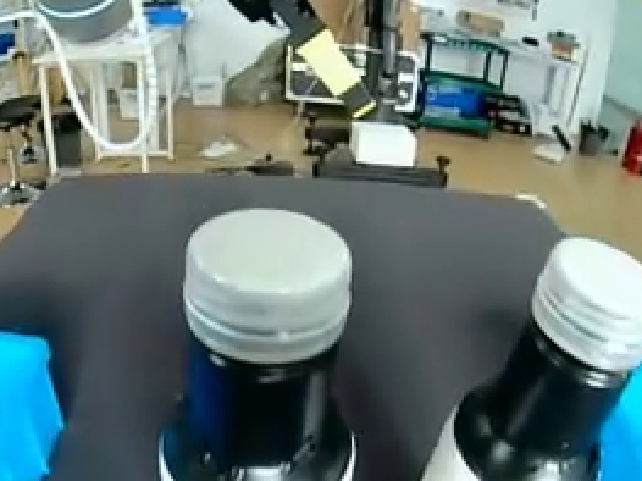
What depth does the camera see the point at 252,282 at? Give it in m. Reply in plain English.
That's 0.11 m.
What's the distance from my viewpoint to the point at 567,220? Give it in m. Reply in plain English.
That's 2.67 m.
Give the depth of the point at 54,177 relative to the camera. Give it in m. Reply in plain English.
Approximately 2.02 m.
How distant is the point at 252,282 from the point at 277,130? Give it in m. Reply in plain English.
It comes to 3.33 m.
Q: distance between the point at 1,177 and the point at 54,177? Give it in m. Reply in plain English.
About 0.72 m, straight-line.
From where the camera stands, is the point at 1,177 or the point at 277,130 closer? Reply in plain English.
The point at 1,177.
Who is nearer to the camera, the point at 108,257 or the point at 413,50? Reply in plain English.
The point at 108,257 is closer.
